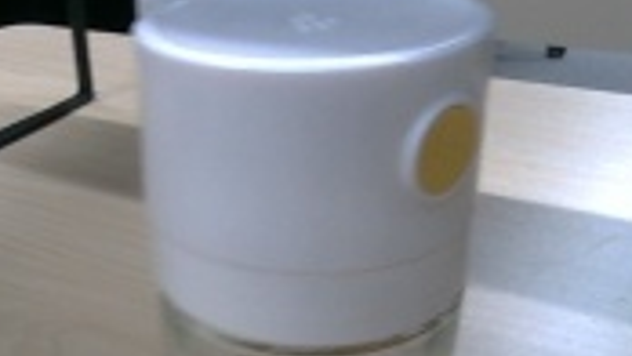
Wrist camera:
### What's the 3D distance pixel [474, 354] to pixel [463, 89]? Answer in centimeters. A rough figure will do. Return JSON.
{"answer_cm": 16}

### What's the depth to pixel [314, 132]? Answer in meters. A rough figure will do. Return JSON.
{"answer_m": 0.12}

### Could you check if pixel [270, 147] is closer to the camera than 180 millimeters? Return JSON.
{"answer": true}

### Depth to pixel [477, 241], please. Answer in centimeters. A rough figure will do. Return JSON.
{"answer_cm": 33}

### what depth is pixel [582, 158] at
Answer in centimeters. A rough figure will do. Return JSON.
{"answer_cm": 41}

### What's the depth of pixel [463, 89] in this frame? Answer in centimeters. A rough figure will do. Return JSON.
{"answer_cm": 13}

